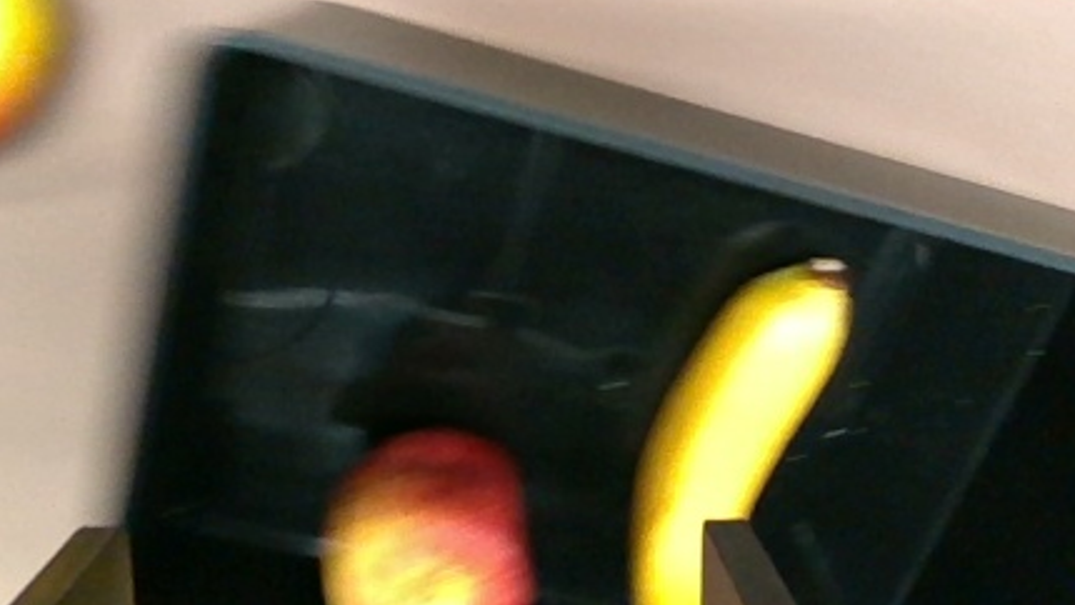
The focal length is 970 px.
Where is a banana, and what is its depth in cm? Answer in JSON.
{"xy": [761, 366], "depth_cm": 32.9}
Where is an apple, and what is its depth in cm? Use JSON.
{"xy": [428, 578], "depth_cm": 33.0}
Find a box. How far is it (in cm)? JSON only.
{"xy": [438, 231], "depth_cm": 35.0}
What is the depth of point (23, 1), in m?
0.295
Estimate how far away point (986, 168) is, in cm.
34.2
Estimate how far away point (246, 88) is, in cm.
31.8
